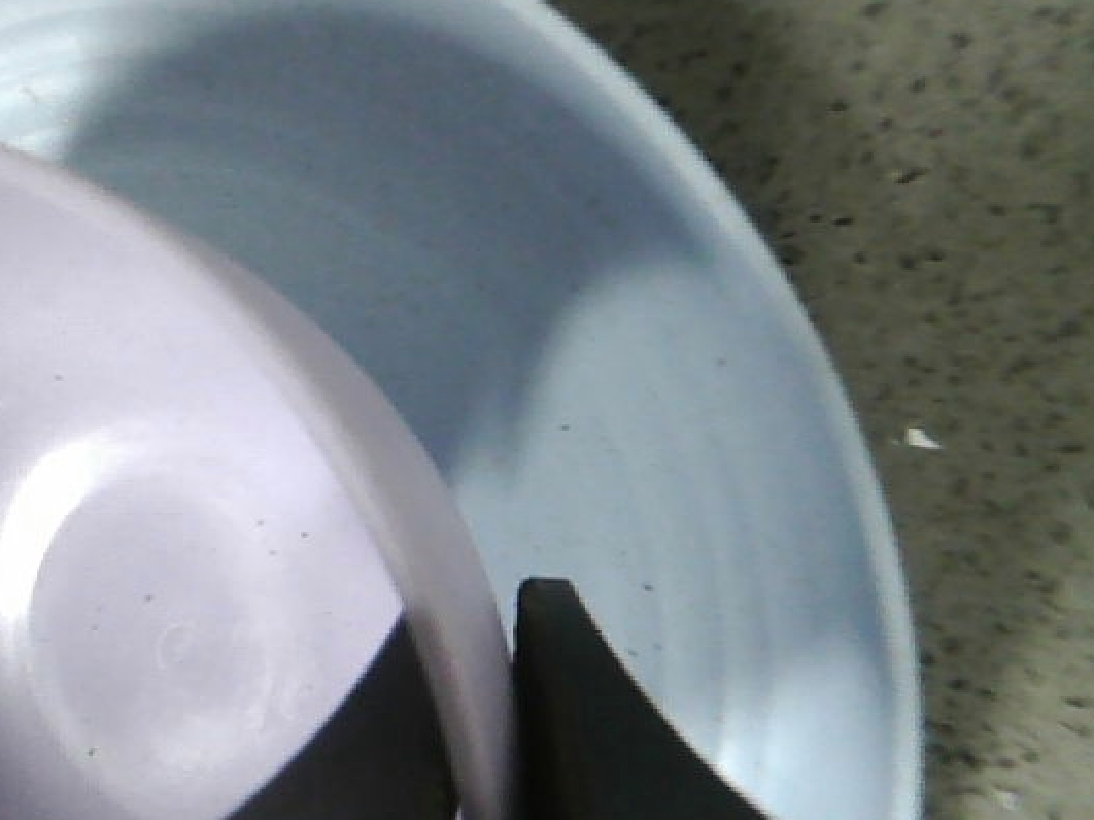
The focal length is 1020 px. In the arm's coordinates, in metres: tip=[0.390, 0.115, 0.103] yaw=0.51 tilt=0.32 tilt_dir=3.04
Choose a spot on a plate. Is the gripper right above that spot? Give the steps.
Plate: pixel (361, 114)
Going straight down, the gripper lands at: (548, 572)
Offset right in the image ≈ -0.029 m
Offset up in the image ≈ 0.064 m
Image right, in the arm's axes = (cos(yaw), sin(yaw)) = (cos(0.51), sin(0.51)) = (0.873, 0.488)
Image up, in the arm's axes = (-sin(yaw), cos(yaw)) = (-0.488, 0.873)
Move = offset right × image right + offset up × image up = -0.029 × (0.873, 0.488) + 0.064 × (-0.488, 0.873) = (-0.057, 0.042) m
Goal = tip + move = (0.390, 0.115) + (-0.057, 0.042) = (0.333, 0.157) m
Length of the move = √((-0.057)² + 0.042²) = 0.071 m
Lined up (within 0.02 m)? 0.071 ≥ 0.02, so no
